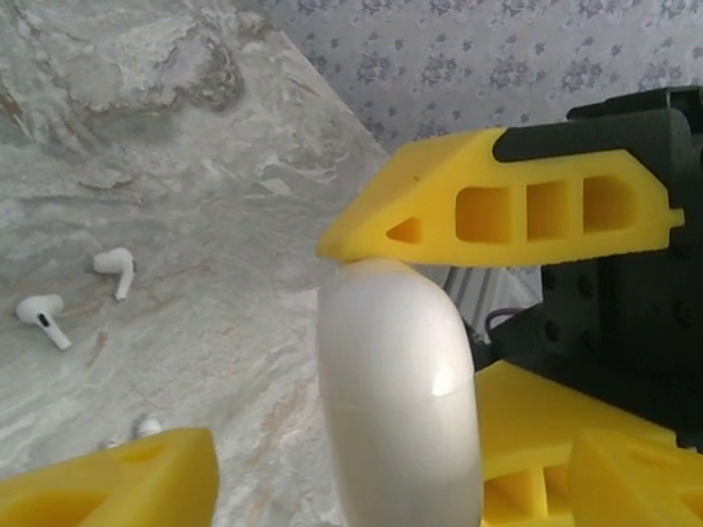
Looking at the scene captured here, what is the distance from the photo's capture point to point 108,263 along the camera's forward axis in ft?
1.152

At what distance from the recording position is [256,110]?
0.561m

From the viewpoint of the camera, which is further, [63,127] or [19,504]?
[63,127]

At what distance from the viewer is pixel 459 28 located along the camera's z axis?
0.684 meters

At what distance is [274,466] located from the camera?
37.1 centimetres

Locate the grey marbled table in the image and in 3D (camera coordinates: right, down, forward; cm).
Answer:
[41, 54], at (-21.8, -14.7, 40.9)

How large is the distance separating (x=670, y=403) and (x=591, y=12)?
635mm

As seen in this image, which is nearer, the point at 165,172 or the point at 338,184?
the point at 165,172

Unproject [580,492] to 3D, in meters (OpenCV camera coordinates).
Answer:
(0.035, 0.035, 0.085)

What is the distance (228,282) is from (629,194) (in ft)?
1.149

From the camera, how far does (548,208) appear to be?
0.107 meters

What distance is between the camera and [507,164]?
0.101 m

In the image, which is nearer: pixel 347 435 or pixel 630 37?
pixel 347 435

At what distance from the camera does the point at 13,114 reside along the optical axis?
368 millimetres

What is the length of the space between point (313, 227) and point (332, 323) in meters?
0.439

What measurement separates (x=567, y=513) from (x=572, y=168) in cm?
6.8

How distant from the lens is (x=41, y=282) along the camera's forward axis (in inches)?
12.85

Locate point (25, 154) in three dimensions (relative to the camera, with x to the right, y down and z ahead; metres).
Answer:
(-0.200, -0.068, 0.359)
